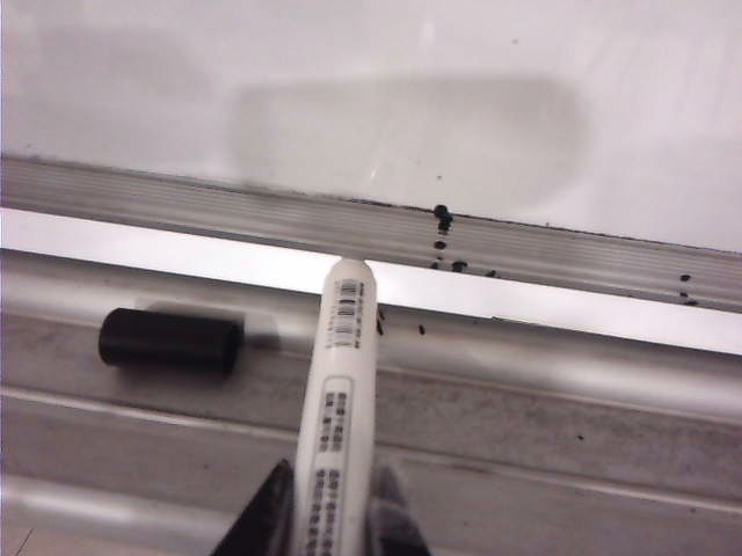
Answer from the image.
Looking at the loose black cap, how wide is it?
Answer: 14mm
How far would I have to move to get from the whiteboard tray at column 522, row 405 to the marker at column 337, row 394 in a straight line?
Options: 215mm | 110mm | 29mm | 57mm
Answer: 57mm
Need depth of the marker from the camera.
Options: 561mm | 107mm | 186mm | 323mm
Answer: 107mm
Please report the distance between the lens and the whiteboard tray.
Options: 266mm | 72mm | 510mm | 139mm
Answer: 139mm
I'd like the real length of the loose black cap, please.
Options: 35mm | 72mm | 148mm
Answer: 35mm
